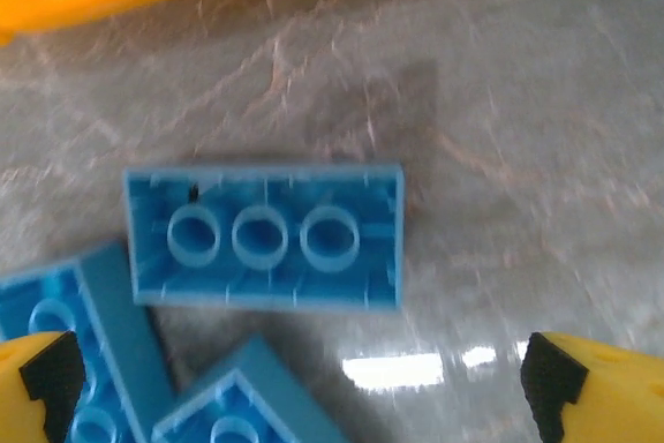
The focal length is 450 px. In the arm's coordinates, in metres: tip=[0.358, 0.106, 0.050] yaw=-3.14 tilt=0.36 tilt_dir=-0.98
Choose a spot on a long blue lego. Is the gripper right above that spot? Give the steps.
Long blue lego: at (238, 237)
Going straight down, the gripper lands at: (326, 291)
Error right in the image ≈ -0.017 m
Error up in the image ≈ 0.021 m
Image right, in the arm's axes = (cos(yaw), sin(yaw)) = (cos(-3.14), sin(-3.14)) = (-1.000, -0.002)
Image up, in the arm's axes = (-sin(yaw), cos(yaw)) = (0.002, -1.000)
Move = error right * image right + error up * image up = -0.017 * (-1.000, -0.002) + 0.021 * (0.002, -1.000) = (0.017, -0.021) m
Goal = tip + move = (0.358, 0.106) + (0.017, -0.021) = (0.375, 0.085) m
Length of the move = sqrt(0.017^2 + (-0.021)^2) = 0.027 m
Lined up (within 0.02 m)? 0.027 >= 0.02, so no
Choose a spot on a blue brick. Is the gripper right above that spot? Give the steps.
Blue brick: at (247, 413)
Going straight down, the gripper lands at: (326, 291)
Error right in the image ≈ -0.016 m
Error up in the image ≈ -0.025 m
Image right, in the arm's axes = (cos(yaw), sin(yaw)) = (cos(-3.14), sin(-3.14)) = (-1.000, -0.002)
Image up, in the arm's axes = (-sin(yaw), cos(yaw)) = (0.002, -1.000)
Move = error right * image right + error up * image up = -0.016 * (-1.000, -0.002) + (-0.025) * (0.002, -1.000) = (0.016, 0.025) m
Goal = tip + move = (0.358, 0.106) + (0.016, 0.025) = (0.374, 0.131) m
Length of the move = sqrt(0.016^2 + 0.025^2) = 0.030 m
Lined up (within 0.02 m)? 0.030 >= 0.02, so no
